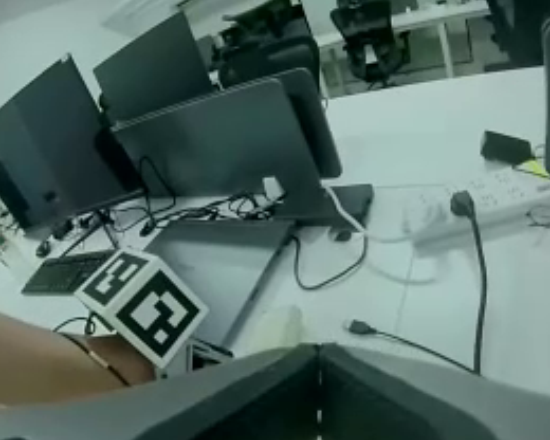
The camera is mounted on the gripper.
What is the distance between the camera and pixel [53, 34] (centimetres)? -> 354.2
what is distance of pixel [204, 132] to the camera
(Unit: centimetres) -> 68.9
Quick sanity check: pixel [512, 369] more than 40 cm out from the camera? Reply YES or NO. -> NO
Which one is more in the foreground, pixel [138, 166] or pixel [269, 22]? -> pixel [138, 166]
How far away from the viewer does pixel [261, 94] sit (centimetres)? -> 54.7
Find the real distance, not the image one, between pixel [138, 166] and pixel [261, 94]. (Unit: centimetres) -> 50.8
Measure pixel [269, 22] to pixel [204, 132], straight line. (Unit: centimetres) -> 101.3
